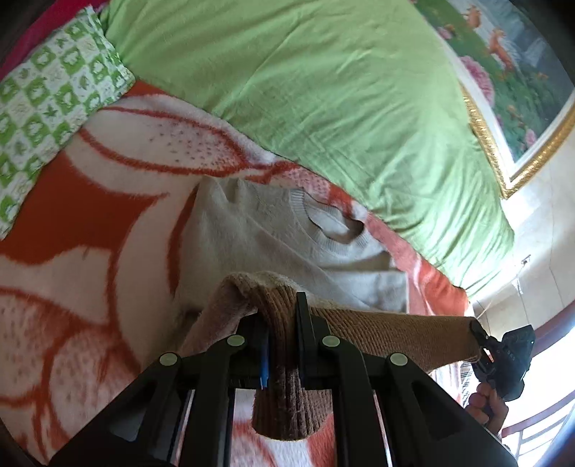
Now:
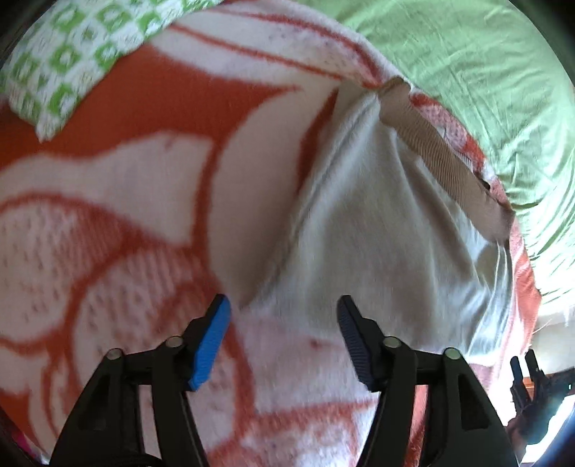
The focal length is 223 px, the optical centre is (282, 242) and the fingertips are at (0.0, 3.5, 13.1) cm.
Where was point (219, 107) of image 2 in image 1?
[112, 223]
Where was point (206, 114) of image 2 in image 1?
[104, 230]
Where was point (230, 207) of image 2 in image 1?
[128, 297]
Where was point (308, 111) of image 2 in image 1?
[174, 212]
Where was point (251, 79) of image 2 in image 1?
[132, 191]
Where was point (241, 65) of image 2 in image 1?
[126, 177]
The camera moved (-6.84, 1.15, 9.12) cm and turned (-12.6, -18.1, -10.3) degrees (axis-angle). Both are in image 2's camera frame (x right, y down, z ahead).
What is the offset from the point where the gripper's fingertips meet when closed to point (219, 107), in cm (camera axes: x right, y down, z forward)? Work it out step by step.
In image 1: (112, 223)
Lens distortion: too large to triangulate
Depth by eye ≈ 17.4 cm
Right of the camera ≈ -5.9 cm
Down from the camera ≈ -12.5 cm
Offset = (right, down, depth) - fingertips = (-5.9, -12.5, 17.4) - (0.0, 3.5, 13.1) = (-5.9, -16.0, 4.3) cm
Would the fingertips close on that exact spot? no
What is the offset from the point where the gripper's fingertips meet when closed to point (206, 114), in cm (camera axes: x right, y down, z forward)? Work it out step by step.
In image 1: (104, 230)
Lens distortion: too large to triangulate
Depth by eye ≈ 17.1 cm
Right of the camera ≈ -7.0 cm
Down from the camera ≈ -11.8 cm
Offset = (right, down, depth) - fingertips = (-7.0, -11.8, 17.1) - (0.0, 3.5, 13.1) = (-7.0, -15.3, 4.0) cm
Would the fingertips close on that exact spot? no
